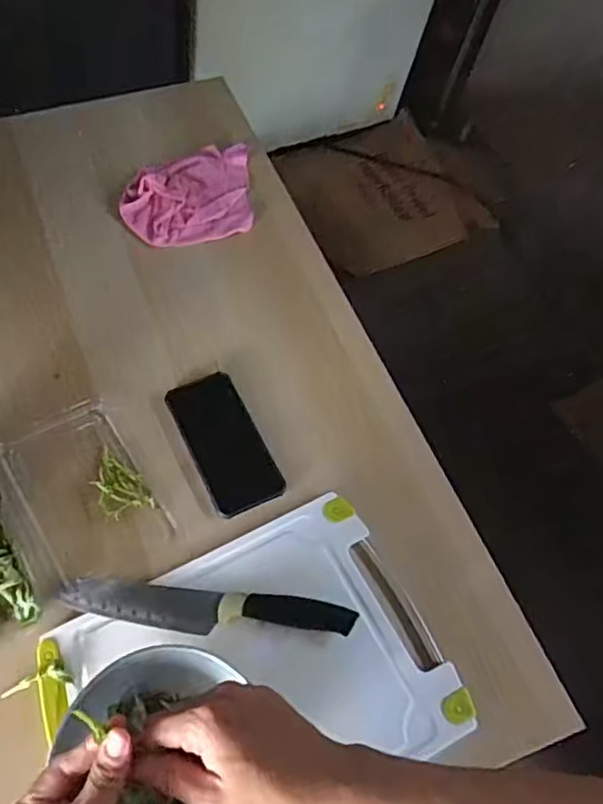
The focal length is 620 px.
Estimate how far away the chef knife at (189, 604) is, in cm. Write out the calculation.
Edge pixels: (57, 598), (354, 625)
Physical size across the view ≈ 28.7 cm
Apparent size = √((354 - 57)² + (625 - 598)²) = 298 px
Depth = focal length · physical size / apparent size = 620 · 28.7 / 298 = 59.7 cm
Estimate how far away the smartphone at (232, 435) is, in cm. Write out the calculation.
Edge pixels: (196, 379), (256, 506)
Physical size across the view ≈ 15.8 cm
Apparent size = √((256 - 196)² + (506 - 379)²) = 140 px
Depth = focal length · physical size / apparent size = 620 · 15.8 / 140 = 70.0 cm
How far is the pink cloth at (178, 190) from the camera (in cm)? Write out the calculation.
Edge pixels: (118, 208), (253, 208)
Physical size across the view ≈ 19.0 cm
Apparent size = 253 - 118 = 135 px
Depth = focal length · physical size / apparent size = 620 · 19.0 / 135 = 87.3 cm
